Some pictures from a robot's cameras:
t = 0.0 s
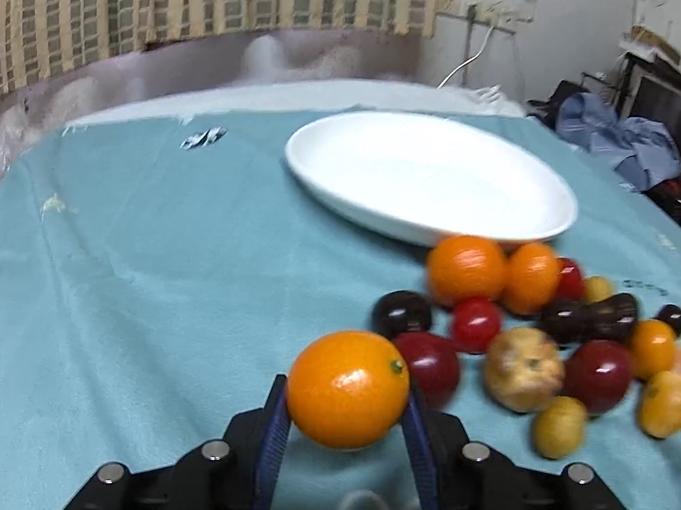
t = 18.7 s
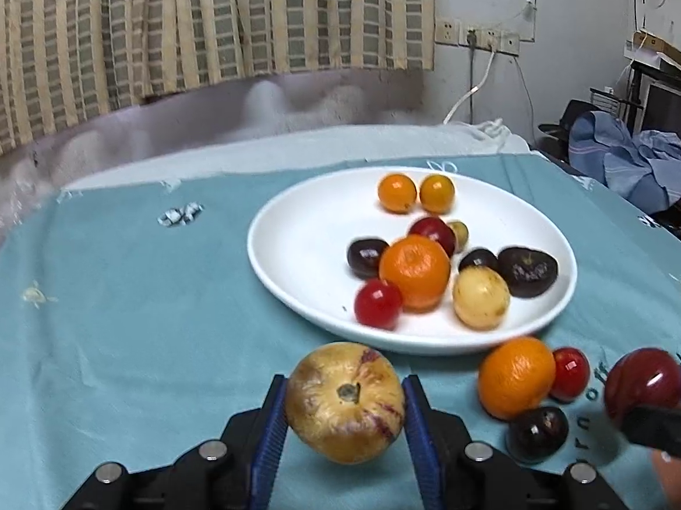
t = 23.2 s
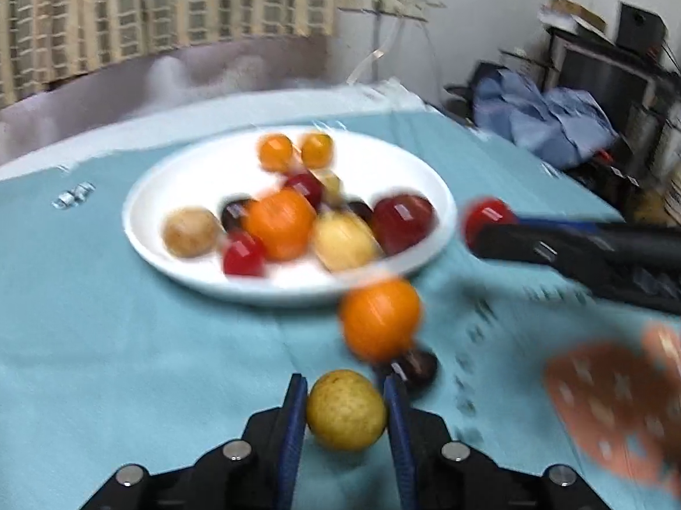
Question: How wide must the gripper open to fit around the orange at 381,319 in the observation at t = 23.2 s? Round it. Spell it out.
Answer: Four centimetres

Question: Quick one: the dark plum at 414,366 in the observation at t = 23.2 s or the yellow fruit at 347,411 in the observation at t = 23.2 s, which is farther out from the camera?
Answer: The dark plum

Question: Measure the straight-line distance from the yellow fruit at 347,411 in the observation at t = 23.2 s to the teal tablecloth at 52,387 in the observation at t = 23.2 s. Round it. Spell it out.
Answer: Eighteen centimetres

